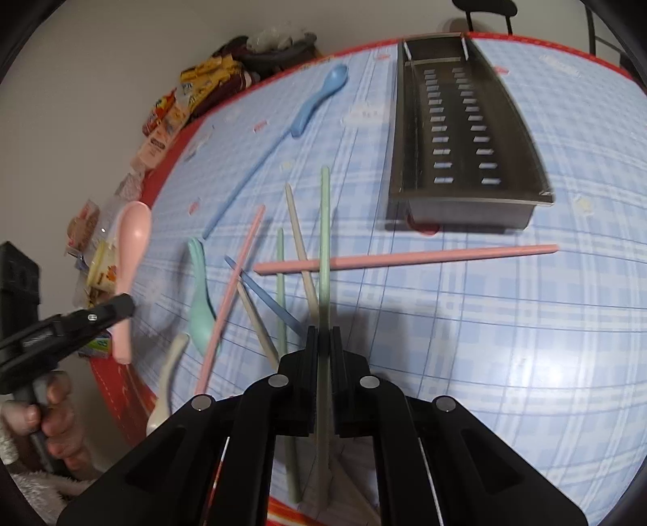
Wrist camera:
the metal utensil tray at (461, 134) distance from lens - 17 centimetres
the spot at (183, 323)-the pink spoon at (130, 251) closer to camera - The pink spoon at (130, 251)
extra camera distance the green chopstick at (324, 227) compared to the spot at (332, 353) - 6 centimetres
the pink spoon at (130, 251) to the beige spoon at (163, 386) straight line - 15 centimetres
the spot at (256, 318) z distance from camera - 20 centimetres
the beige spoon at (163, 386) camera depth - 21 centimetres
